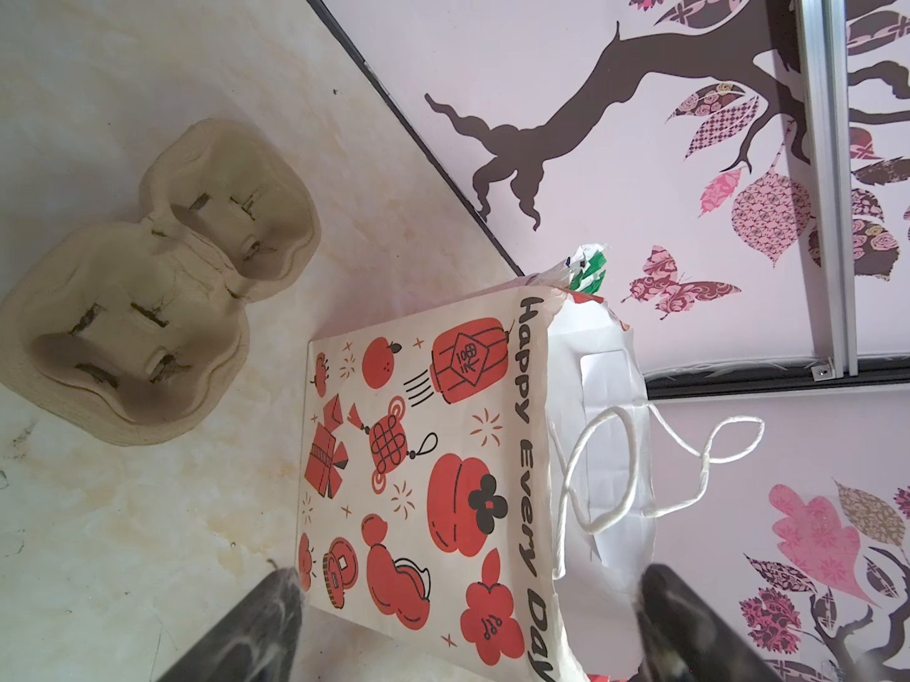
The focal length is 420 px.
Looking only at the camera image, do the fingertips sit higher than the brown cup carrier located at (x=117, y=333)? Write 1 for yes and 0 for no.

0

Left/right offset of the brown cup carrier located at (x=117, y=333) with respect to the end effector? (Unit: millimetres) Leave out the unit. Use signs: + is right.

-215

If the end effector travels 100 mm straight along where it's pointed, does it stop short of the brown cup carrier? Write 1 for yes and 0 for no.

1

